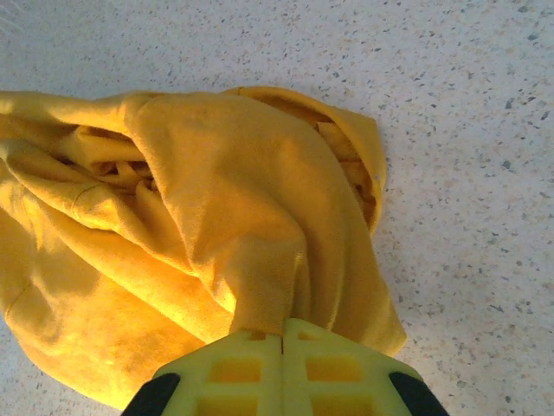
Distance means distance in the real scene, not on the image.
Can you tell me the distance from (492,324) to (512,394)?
0.094ft

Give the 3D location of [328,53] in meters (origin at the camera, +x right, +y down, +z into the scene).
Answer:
(0.033, -0.104, 0.222)

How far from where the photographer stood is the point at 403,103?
19.2 centimetres

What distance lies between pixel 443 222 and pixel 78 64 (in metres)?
0.394

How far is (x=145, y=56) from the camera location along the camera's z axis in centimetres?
31.2

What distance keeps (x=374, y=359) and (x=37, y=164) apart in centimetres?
20.5

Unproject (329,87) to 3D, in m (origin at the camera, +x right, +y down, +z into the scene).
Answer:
(0.033, -0.079, 0.217)

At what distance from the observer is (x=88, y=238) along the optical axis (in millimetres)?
169

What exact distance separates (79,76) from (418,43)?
0.339m

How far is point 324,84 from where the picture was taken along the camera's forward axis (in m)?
0.219

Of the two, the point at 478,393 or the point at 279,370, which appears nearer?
the point at 279,370

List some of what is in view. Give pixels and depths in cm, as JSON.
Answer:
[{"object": "t-shirt", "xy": [234, 225], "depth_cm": 12.1}]

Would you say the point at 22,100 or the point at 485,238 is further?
the point at 22,100

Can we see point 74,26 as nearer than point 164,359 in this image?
No

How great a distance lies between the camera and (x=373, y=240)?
7.26 inches

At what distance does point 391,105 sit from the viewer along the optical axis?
0.195 meters

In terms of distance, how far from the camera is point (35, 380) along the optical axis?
288mm

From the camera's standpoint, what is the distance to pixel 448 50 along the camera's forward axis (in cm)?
18.7
